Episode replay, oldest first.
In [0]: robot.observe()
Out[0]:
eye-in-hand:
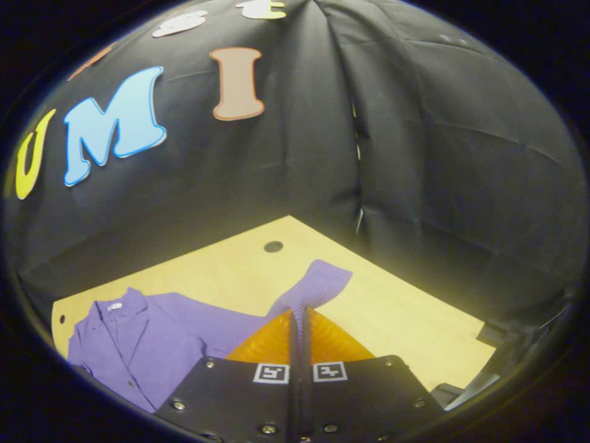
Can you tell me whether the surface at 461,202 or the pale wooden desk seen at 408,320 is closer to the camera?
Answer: pale wooden desk seen at 408,320
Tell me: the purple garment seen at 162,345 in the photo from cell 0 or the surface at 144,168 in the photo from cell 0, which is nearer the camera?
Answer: purple garment seen at 162,345 in the photo from cell 0
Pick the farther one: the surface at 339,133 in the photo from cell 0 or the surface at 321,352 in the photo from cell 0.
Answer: surface at 339,133 in the photo from cell 0
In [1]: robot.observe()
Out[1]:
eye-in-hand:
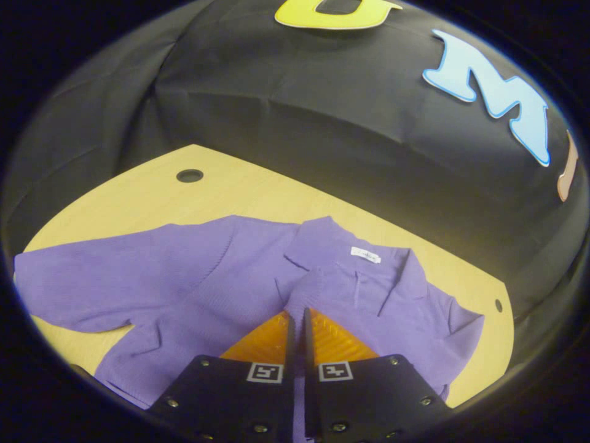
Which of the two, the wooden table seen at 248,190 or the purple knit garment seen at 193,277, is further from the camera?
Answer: wooden table
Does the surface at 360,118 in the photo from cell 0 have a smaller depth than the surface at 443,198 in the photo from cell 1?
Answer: No.
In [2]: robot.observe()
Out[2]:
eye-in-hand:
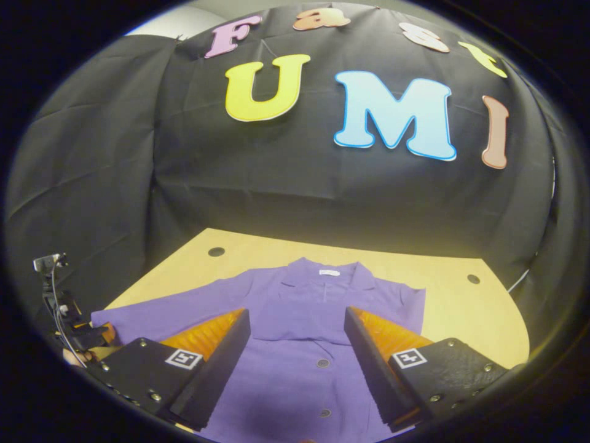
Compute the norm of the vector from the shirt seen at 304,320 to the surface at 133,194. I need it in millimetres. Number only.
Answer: 975
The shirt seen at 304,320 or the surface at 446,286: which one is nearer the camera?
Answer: shirt seen at 304,320
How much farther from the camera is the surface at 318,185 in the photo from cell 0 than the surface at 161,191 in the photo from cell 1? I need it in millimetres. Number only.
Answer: 368
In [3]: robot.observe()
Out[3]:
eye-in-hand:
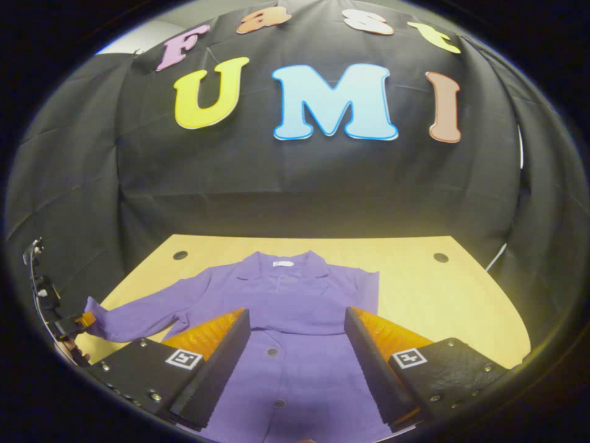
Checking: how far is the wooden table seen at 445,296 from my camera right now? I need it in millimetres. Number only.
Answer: 346
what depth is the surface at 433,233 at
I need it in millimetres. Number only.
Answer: 609
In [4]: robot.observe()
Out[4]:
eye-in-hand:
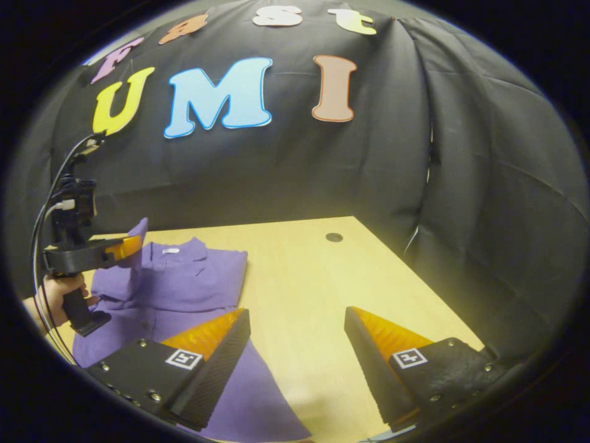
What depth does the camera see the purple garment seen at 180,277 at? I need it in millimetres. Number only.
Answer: 366
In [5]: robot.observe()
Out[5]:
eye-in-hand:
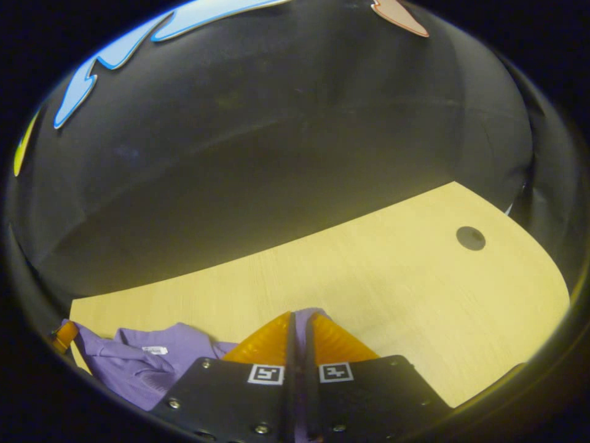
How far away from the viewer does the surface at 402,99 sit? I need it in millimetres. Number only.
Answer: 179
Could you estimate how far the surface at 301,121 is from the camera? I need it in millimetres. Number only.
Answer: 180
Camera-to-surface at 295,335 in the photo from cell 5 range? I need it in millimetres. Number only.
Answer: 104
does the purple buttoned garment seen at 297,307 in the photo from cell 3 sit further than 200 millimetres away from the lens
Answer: Yes.
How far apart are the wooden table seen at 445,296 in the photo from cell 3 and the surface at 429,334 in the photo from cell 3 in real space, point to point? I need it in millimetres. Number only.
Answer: 141
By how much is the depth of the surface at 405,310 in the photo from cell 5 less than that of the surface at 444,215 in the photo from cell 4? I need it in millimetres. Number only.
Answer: 390
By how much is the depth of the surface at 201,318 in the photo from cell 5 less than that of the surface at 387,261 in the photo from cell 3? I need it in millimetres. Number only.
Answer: 305
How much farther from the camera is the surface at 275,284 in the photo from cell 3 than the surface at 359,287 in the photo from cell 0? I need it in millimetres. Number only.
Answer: 78
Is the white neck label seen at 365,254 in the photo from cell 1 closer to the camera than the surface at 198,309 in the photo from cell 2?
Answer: Yes.
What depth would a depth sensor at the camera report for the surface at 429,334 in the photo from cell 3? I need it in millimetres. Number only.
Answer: 260
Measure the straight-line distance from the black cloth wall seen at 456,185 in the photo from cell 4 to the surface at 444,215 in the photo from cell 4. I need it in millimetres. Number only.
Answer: 135
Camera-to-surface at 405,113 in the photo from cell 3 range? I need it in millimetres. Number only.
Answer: 427
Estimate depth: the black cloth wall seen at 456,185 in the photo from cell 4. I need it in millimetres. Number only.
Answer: 490
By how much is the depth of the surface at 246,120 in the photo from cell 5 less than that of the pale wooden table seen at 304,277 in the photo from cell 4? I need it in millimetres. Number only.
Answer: 261
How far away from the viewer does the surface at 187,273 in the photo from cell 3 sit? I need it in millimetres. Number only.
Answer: 480
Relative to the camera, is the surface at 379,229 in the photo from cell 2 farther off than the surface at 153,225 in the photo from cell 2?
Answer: No.
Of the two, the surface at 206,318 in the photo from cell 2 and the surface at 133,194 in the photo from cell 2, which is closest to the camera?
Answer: surface at 206,318 in the photo from cell 2
